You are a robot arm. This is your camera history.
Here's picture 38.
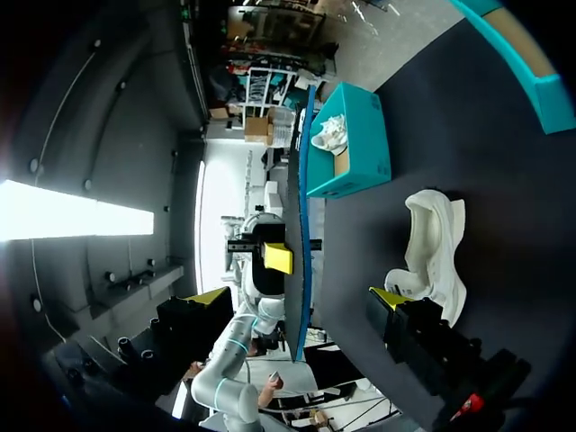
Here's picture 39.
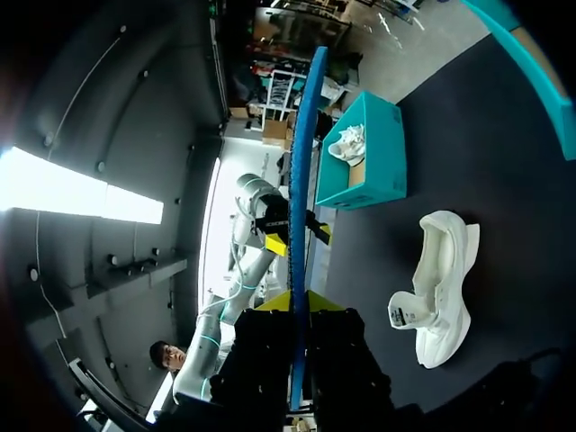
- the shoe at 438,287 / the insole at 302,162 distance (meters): 0.25
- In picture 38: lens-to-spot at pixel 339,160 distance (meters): 0.76
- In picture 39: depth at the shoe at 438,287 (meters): 0.20
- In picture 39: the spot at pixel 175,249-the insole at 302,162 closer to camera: insole at 302,162
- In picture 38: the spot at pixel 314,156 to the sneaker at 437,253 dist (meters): 0.66
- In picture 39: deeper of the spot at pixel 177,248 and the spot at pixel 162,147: spot at pixel 177,248
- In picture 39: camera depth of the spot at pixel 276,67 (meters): 2.35
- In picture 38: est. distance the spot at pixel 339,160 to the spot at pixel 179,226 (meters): 4.77
